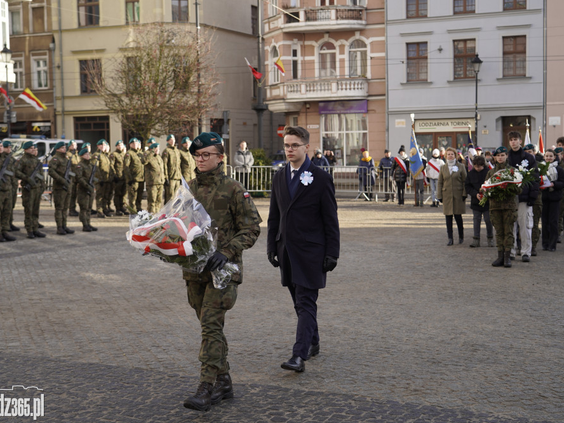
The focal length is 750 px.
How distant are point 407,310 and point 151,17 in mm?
37497

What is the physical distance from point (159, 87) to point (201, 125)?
24.0ft

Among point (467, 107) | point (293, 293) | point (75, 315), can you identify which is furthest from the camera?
point (467, 107)

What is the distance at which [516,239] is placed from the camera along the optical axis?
44.1ft

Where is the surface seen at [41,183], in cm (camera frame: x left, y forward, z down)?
(558, 1725, -64)

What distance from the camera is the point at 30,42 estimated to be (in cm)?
4628

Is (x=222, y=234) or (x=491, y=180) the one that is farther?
(x=491, y=180)

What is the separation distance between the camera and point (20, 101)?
46.1m

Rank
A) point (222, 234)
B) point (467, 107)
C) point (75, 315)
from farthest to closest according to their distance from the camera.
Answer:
point (467, 107)
point (75, 315)
point (222, 234)

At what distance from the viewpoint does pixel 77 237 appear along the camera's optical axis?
16664mm

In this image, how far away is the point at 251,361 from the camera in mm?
6596

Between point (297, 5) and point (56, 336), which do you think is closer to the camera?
point (56, 336)

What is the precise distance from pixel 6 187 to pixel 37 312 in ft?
27.4

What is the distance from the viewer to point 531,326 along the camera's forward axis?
7.82m

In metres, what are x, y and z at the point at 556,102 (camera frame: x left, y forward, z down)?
(-13.53, 37.08, -5.37)

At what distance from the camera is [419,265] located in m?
12.3

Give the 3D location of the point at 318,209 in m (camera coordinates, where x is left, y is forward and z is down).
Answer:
(-0.32, 6.48, -0.02)

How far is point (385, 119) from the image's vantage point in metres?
40.5

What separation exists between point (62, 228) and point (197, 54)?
58.2 ft

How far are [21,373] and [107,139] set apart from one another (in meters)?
39.8

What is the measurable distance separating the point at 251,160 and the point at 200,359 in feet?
74.2

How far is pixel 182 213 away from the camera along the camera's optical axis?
5.17m

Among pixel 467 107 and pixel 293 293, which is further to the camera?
pixel 467 107
